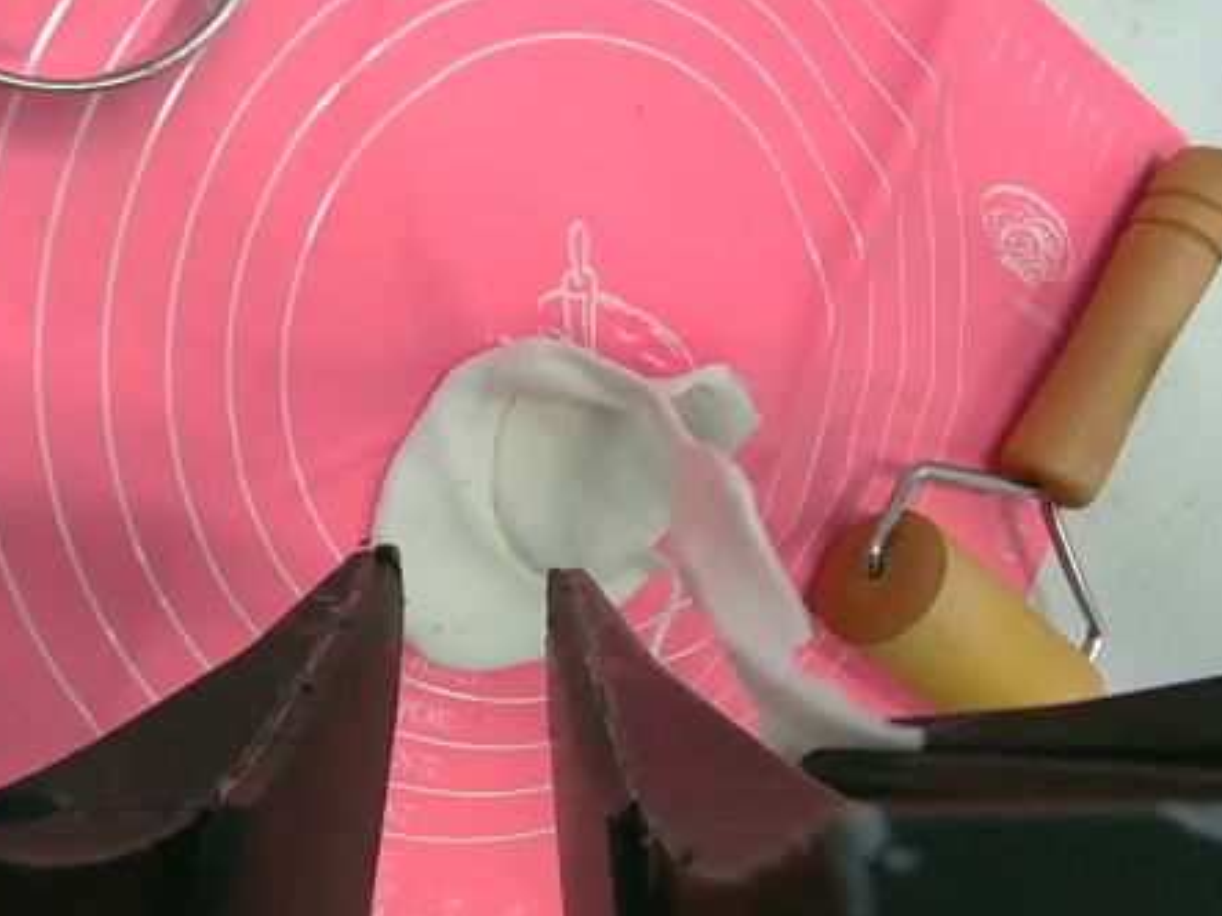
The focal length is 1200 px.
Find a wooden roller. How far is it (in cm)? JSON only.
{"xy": [1184, 227], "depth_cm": 34.8}
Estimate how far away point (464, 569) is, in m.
0.27
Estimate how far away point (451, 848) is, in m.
0.29
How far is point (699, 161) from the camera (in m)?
0.29
